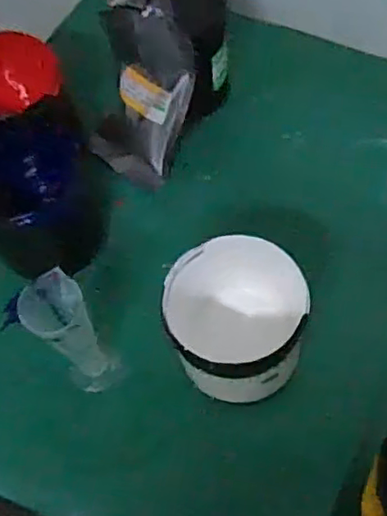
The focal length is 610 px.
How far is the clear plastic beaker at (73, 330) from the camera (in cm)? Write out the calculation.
Edges: (37, 278), (96, 392)
Physical size ≈ 11.8 cm
Size in the image = √((96 − 37)² + (392 − 278)²) = 128 px
Depth = focal length × physical size / size in the image = 610 × 11.8 / 128 = 56.2 cm
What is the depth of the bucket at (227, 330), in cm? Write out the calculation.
Edges: (235, 234), (235, 404)
Physical size ≈ 15.8 cm
Size in the image = 404 − 234 = 170 px
Depth = focal length × physical size / size in the image = 610 × 15.8 / 170 = 56.7 cm
